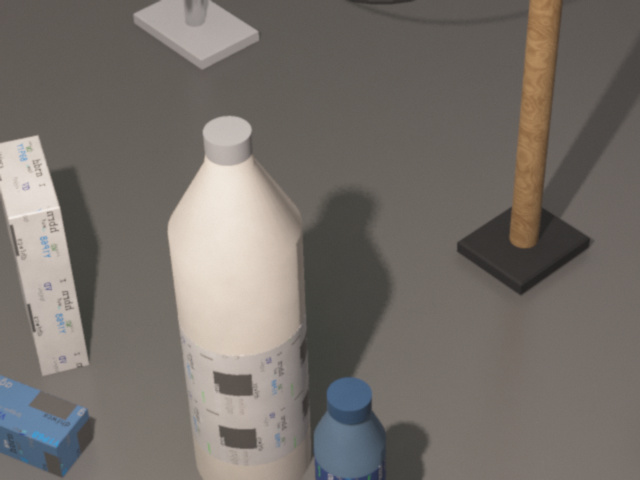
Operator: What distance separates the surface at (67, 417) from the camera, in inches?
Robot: 43.7 in.
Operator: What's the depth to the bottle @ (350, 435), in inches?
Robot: 38.7 in.
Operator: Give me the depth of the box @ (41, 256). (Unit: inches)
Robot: 43.7 in.
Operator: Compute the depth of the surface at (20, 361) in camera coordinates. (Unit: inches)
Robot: 47.4 in.
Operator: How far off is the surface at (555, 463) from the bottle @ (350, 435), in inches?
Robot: 8.2 in.
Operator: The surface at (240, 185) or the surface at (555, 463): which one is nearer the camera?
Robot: The surface at (240, 185).
